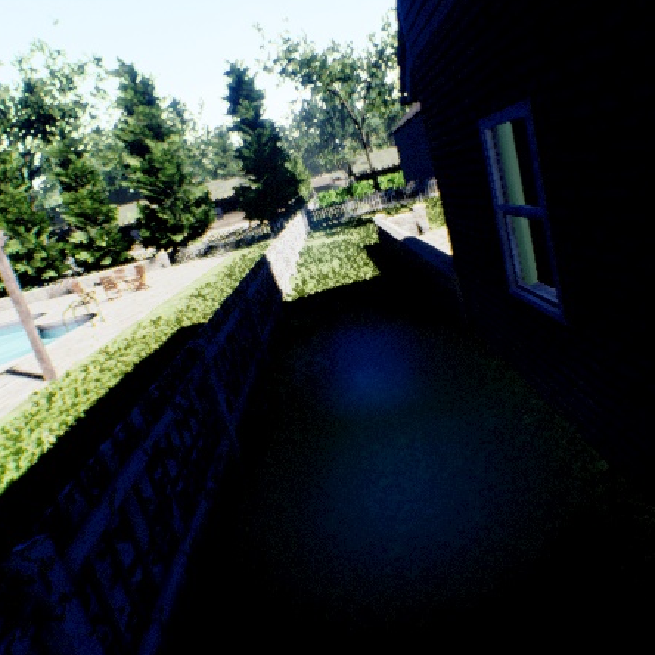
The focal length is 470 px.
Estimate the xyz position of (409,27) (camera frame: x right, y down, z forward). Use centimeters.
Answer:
(97, -354, 529)

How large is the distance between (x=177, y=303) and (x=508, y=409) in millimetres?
13562

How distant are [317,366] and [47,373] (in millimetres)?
6564

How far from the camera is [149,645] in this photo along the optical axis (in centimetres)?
275

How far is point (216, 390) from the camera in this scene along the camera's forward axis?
4.69 metres

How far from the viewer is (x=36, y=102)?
40652 millimetres

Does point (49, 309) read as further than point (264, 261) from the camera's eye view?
Yes

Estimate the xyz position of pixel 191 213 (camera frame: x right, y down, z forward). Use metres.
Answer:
(-9.60, -8.10, 33.00)

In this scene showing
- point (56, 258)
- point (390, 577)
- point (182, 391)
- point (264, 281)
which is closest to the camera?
point (390, 577)

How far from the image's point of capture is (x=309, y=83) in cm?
5096

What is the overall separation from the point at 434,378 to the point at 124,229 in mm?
55896

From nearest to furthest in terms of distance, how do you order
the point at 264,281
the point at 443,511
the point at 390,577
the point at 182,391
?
1. the point at 390,577
2. the point at 443,511
3. the point at 182,391
4. the point at 264,281

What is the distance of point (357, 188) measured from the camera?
54426 millimetres

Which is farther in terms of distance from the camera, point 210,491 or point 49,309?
point 49,309

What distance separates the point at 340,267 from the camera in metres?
14.0

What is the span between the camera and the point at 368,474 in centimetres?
410

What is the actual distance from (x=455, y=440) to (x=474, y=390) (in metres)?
0.93

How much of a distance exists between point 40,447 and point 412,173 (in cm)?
4288

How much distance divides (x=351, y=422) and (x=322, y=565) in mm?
1779

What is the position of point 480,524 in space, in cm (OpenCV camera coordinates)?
(97, 124, 306)

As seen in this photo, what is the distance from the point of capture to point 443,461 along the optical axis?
3963mm

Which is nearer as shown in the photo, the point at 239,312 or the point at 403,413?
the point at 403,413

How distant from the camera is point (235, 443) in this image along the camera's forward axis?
16.0 feet
